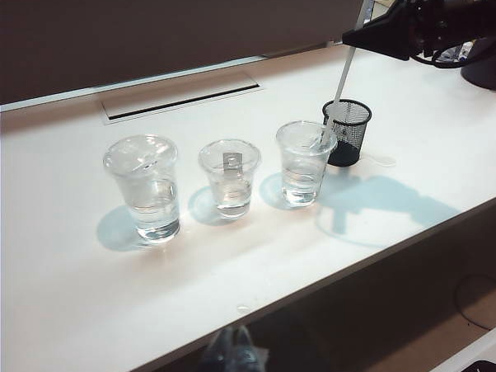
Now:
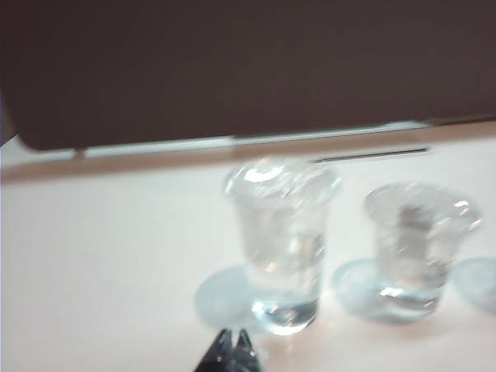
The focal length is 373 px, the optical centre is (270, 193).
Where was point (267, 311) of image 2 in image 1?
[147, 234]
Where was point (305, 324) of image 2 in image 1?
[173, 234]
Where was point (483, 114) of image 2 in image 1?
[302, 46]
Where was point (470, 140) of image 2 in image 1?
[290, 73]
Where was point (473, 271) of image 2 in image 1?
[273, 183]
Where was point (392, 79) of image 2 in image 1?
[227, 24]
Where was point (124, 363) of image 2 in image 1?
[60, 280]
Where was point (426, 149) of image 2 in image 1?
[258, 85]
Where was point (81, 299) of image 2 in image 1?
[10, 249]
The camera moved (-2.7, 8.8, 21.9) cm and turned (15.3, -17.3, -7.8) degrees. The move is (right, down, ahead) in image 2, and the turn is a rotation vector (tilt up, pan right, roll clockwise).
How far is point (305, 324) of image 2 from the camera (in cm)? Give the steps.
Same point in image 1: (173, 234)
Lens distortion: small
Corrected for the turn = (173, 234) rotated by (-15.3, 17.3, 7.8) degrees = (274, 331)
Parallax in x = 274 - 305 = -31 px
Pixels from centre = 274 - 270 = 4 px
Depth = (focal length × move right - pixels from centre × move ahead) / parallax = (373 × (-2.7) - 4 × 21.9) / (-31) = (-1007.1 - 87.6) / (-31) = -1094.7 / (-31) = 35.3 cm
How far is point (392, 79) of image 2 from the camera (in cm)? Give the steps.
Same point in image 1: (227, 24)
Lens distortion: small
Corrected for the turn = (227, 24) rotated by (-15.3, 17.3, 7.8) degrees = (355, 135)
Parallax in y = 135 - 79 = 56 px
Pixels from centre = 135 - 193 = -58 px
Depth = (focal length × move down - pixels from centre × move ahead) / parallax = (373 × 8.8 - (-58) × 21.9) / 56 = (3282.4 - (-1270.2)) / 56 = 4552.6 / 56 = 81.3 cm
